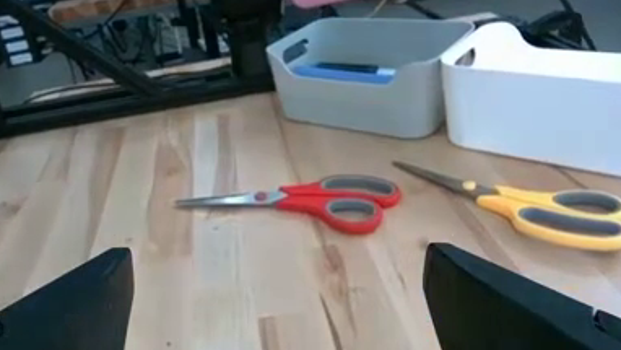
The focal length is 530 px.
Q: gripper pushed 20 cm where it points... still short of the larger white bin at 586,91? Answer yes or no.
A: yes
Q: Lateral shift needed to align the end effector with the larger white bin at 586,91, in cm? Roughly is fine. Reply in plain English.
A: The left/right gap between the gripper fingers and the larger white bin at 586,91 measures 25 cm right.
